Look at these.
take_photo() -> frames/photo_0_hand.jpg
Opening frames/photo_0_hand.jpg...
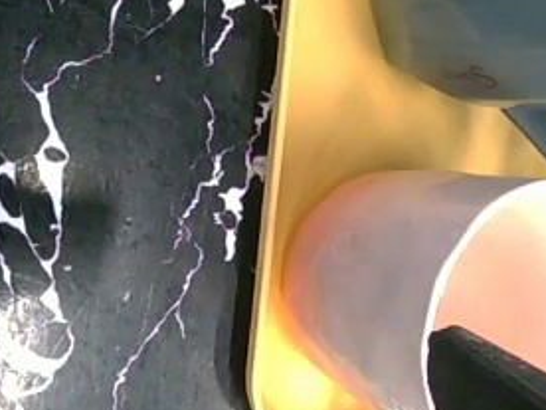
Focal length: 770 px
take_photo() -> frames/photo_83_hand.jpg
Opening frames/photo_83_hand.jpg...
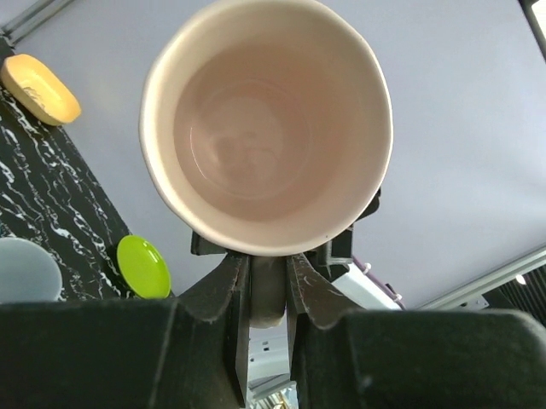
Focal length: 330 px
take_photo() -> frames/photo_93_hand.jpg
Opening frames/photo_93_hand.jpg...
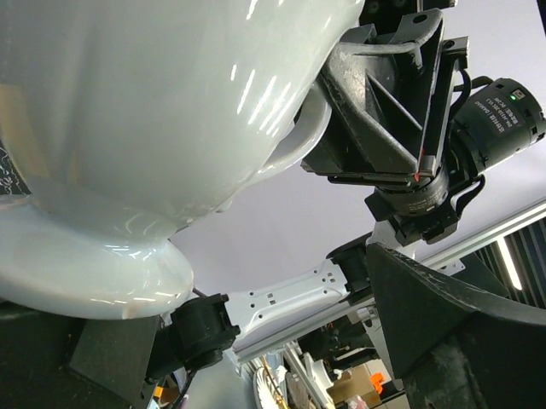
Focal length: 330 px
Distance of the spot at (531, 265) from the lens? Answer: The range from the camera to the spot at (531, 265) is 309.2 centimetres.
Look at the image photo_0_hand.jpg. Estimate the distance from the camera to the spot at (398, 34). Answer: The spot at (398, 34) lies at roughly 27.8 centimetres from the camera.
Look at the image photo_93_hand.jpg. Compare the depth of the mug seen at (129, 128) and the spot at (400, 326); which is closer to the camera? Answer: Of the mug seen at (129, 128) and the spot at (400, 326), the shallower in depth is the mug seen at (129, 128).
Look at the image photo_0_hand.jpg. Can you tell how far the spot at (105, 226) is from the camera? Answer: The picture puts the spot at (105, 226) at a depth of 25.7 centimetres.
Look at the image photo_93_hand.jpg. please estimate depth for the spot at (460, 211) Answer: The picture puts the spot at (460, 211) at a depth of 30.4 centimetres.
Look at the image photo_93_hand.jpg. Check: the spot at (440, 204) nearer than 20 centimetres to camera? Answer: No.
